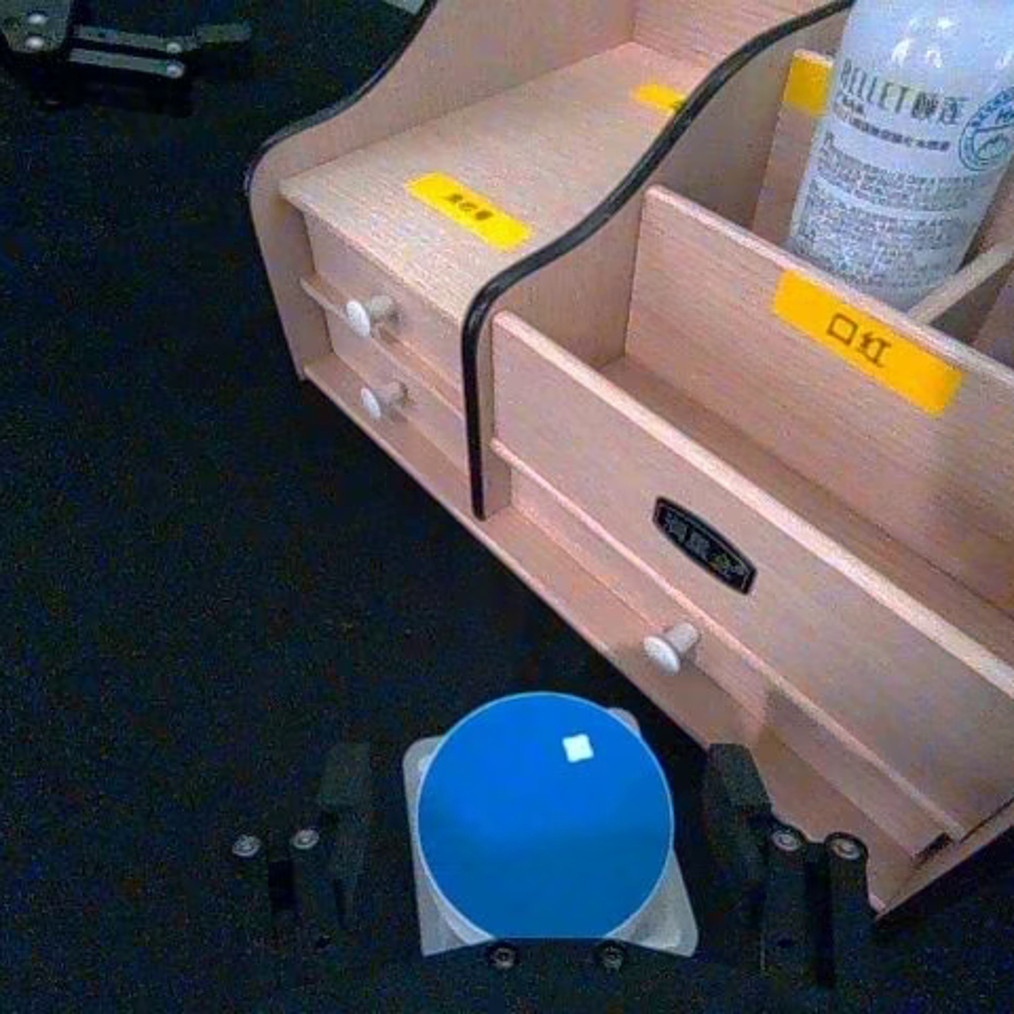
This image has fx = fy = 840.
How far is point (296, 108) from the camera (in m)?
0.493
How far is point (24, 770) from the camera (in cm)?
23.5
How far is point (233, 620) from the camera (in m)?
0.265
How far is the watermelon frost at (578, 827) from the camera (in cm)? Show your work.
Actual size ~ 5.4 cm
Edges: (412, 845), (674, 817)
Size in the image = sqrt((674 - 412)**2 + (845 - 817)**2) = 263 px
Depth = focal length * actual size / size in the image = 840 * 5.4 / 263 = 17.2 cm
